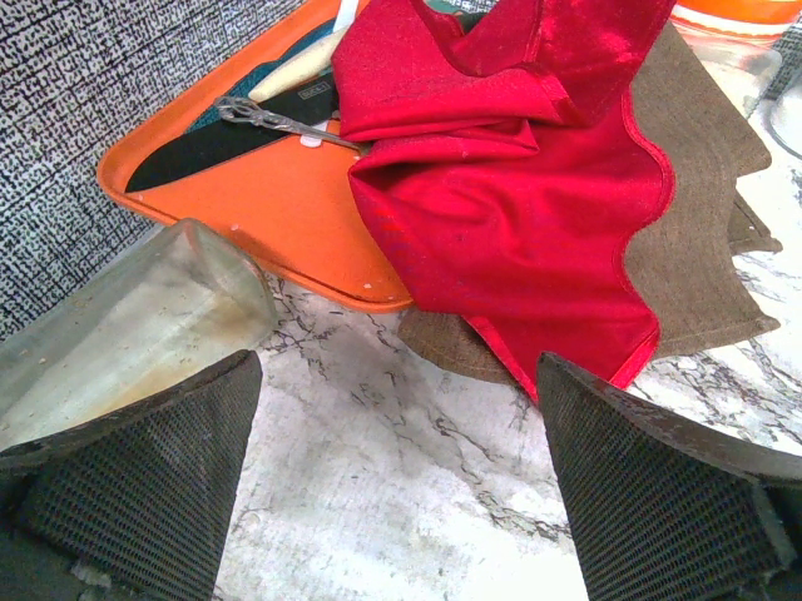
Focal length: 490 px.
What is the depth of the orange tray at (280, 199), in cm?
29.0
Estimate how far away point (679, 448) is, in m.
0.076
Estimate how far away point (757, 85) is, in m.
0.311
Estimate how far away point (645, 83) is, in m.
0.303
